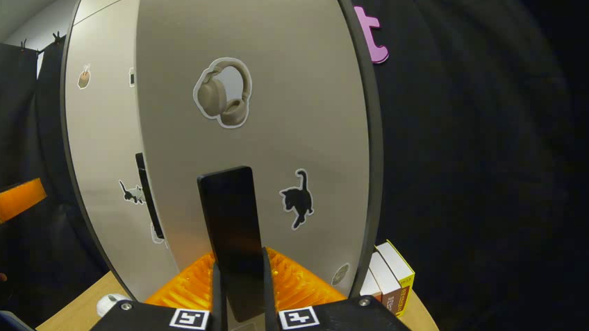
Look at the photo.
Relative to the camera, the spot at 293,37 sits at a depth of 12.8 cm.
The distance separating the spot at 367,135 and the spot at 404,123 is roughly 61.2 cm.
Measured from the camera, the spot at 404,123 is 67.8 cm away.
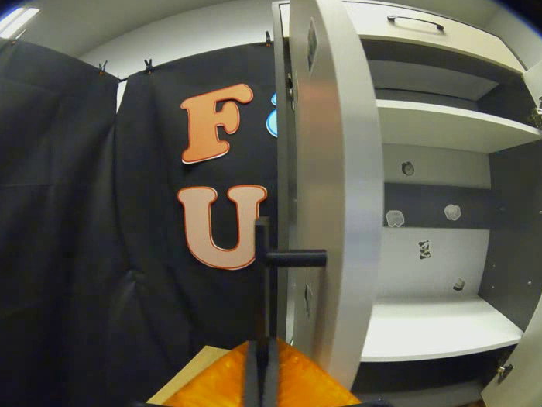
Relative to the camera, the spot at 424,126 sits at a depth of 35.8 cm.
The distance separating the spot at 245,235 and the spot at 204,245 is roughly 13.8 cm.
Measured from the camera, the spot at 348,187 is 10.1 cm away.
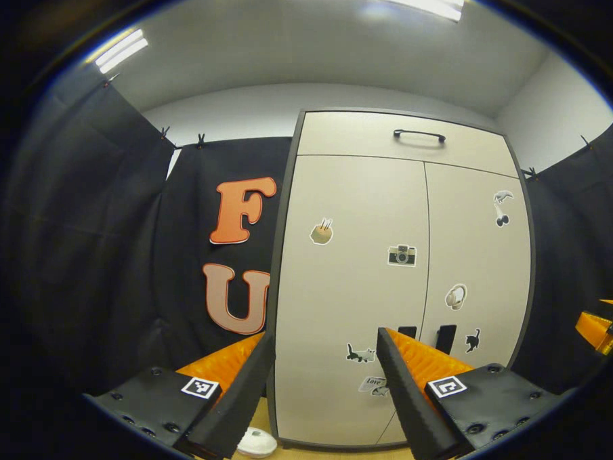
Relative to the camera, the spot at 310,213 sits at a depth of 39.0 cm.
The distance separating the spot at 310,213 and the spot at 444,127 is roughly 38.6 cm.
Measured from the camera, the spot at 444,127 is 37.2 cm away.
